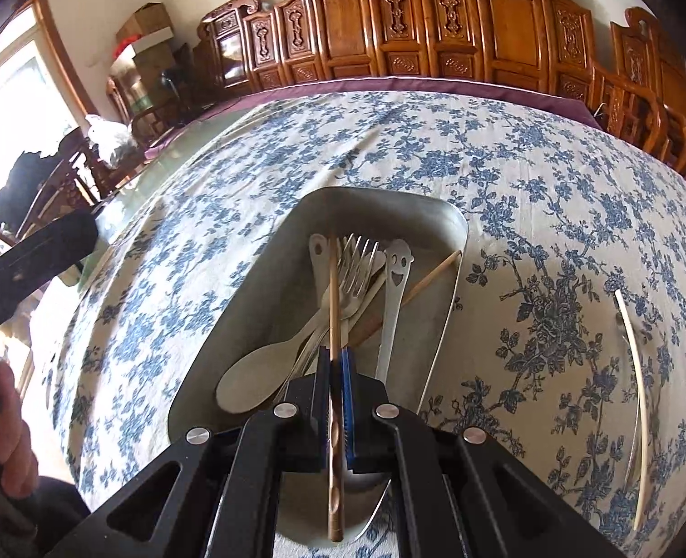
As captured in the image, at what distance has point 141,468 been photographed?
0.146 m

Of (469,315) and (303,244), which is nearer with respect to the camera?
(469,315)

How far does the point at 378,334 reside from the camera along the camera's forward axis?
182mm

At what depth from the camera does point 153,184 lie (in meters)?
0.482

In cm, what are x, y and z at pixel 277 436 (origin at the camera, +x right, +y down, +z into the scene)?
(-1.7, 4.2, 6.4)

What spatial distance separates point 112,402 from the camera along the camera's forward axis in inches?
7.41

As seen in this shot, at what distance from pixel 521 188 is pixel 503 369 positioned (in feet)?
0.647

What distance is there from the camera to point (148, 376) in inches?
7.89

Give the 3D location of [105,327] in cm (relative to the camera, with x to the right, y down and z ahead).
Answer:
(-29.2, 5.7, 24.9)

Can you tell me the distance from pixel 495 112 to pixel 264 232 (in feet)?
1.373

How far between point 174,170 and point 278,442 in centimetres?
60.4

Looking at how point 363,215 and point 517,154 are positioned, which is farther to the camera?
point 517,154

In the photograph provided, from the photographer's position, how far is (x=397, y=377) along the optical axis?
165 millimetres

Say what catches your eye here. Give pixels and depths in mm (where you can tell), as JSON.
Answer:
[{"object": "smiley-handled utensil", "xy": [398, 276], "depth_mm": 180}, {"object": "metal tray", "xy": [264, 271], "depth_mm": 180}, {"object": "wooden chopstick", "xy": [432, 276], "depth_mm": 186}, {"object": "white chopstick", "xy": [632, 344]}, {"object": "pale spoon", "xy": [251, 381], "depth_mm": 161}]

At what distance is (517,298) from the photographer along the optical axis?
176 millimetres

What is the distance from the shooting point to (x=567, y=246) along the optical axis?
190mm

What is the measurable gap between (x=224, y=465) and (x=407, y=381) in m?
0.126

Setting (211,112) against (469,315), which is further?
(211,112)
